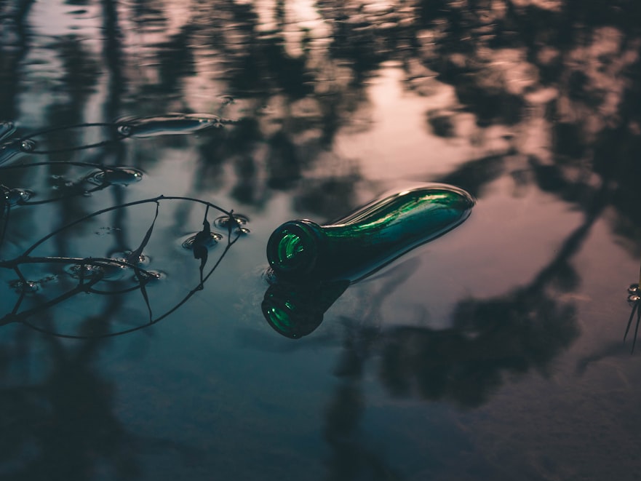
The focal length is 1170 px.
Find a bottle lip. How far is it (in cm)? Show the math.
Position in the image: (295, 247)
Edges: (276, 273), (314, 223)
Size in pixels = sqrt((314 - 276)^2 + (273 - 223)^2) = 63 px
Actual size: about 2.8 cm
Distance = focal length * actual size / size in pixels = 1170 * 2.8 / 63 = 52.0 cm
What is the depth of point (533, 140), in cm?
64.7
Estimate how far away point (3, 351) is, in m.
0.485
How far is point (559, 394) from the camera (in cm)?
45.8
